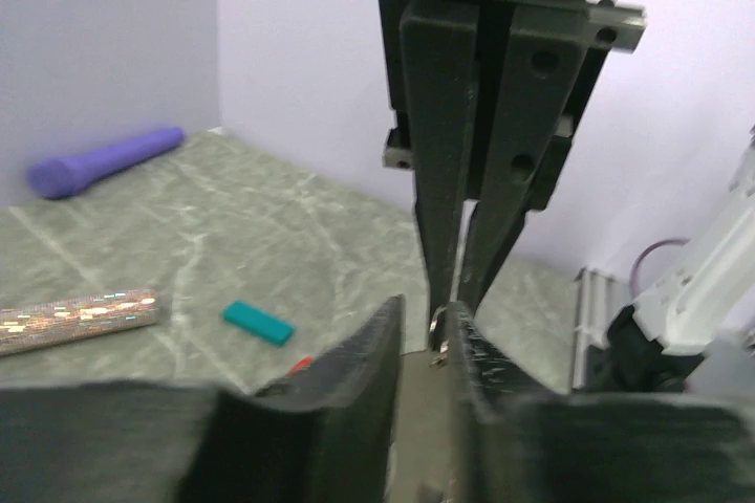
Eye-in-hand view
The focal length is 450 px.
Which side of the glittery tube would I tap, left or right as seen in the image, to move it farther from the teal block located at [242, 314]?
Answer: right
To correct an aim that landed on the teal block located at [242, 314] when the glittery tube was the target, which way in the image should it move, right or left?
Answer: left
